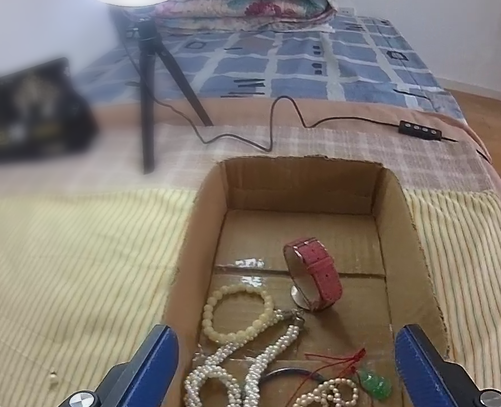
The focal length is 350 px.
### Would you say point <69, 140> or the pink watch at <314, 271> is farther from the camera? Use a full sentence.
Of point <69, 140> and the pink watch at <314, 271>, the more distant from the viewpoint is point <69, 140>.

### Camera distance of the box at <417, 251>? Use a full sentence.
The box at <417, 251> appears at a camera distance of 236mm.

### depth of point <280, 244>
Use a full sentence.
The camera is separated from point <280, 244> by 321mm.

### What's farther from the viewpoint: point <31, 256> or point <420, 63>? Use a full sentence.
Measured from the camera, the farther of point <31, 256> and point <420, 63> is point <420, 63>.

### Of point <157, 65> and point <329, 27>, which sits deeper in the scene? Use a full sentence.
Of point <157, 65> and point <329, 27>, the camera is farther from point <329, 27>.

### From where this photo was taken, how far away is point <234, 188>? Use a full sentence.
The depth of point <234, 188> is 350mm.

